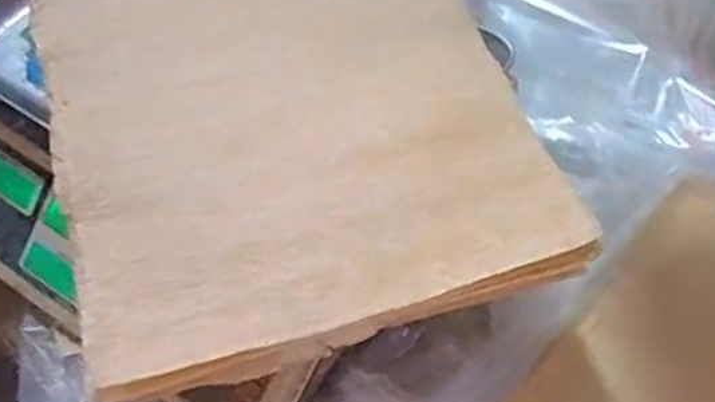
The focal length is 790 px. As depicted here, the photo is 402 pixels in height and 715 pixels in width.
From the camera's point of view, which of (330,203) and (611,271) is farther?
(611,271)

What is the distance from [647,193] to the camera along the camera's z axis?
560 mm

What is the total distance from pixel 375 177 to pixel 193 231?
110mm

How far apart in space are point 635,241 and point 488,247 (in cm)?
17.0

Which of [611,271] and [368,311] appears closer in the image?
[368,311]

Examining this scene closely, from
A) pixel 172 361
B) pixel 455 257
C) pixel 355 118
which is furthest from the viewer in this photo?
pixel 355 118

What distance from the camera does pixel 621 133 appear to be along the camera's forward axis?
633 mm

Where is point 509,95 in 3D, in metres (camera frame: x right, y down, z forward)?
(0.098, -0.068, 0.509)

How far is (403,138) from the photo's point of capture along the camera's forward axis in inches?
19.01

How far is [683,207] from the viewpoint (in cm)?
58.1

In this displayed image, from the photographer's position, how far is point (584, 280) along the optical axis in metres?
0.546

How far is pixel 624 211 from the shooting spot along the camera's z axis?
0.555 metres

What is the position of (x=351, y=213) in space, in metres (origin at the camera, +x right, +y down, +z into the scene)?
(-0.004, 0.007, 0.450)

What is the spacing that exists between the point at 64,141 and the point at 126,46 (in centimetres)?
8.5

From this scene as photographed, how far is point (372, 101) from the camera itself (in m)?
0.498

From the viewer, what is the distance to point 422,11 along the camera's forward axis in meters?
0.533

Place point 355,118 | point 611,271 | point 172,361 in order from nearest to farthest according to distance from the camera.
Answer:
1. point 172,361
2. point 355,118
3. point 611,271

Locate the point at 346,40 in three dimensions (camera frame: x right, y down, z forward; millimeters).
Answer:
(-8, -108, 528)

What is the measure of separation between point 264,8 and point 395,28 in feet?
0.302

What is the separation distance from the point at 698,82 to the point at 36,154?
0.524 meters

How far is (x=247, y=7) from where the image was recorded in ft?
1.772

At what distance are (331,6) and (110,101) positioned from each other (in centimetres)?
16.2
